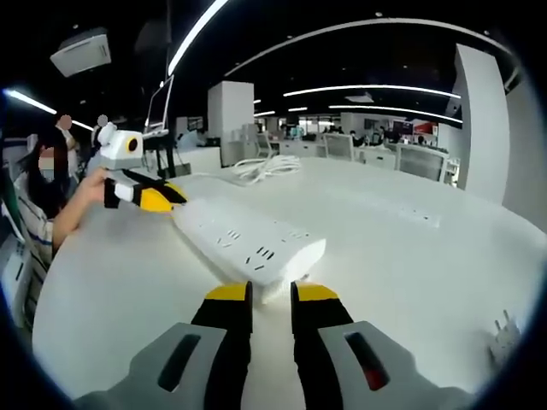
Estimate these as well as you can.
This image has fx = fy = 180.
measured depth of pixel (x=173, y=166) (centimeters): 82.2
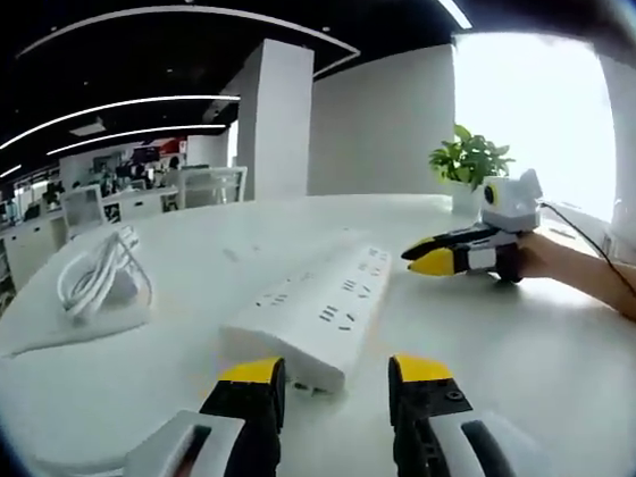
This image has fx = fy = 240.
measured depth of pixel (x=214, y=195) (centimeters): 141.2
